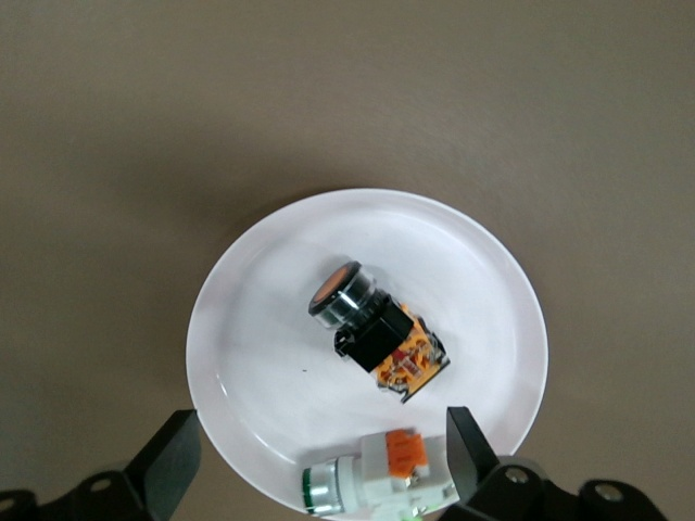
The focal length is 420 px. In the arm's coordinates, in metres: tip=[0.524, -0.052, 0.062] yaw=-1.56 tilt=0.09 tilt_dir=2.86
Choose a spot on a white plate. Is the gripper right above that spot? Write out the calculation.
White plate: pixel (283, 407)
Going straight down, the gripper lands at: (332, 346)
Gap right in the picture ≈ -0.028 m
Gap up in the picture ≈ -0.037 m
Picture right, in the arm's axes = (cos(yaw), sin(yaw)) = (cos(-1.56), sin(-1.56)) = (0.011, -1.000)
Picture up, in the arm's axes = (-sin(yaw), cos(yaw)) = (1.000, 0.011)
Move = gap right × picture right + gap up × picture up = -0.028 × (0.011, -1.000) + (-0.037) × (1.000, 0.011) = (-0.037, 0.028) m
Target = tip + move = (0.524, -0.052) + (-0.037, 0.028) = (0.487, -0.024) m
Length of the move = √((-0.037)² + 0.028²) = 0.046 m
Lined up (within 0.02 m)? 0.046 ≥ 0.02, so no
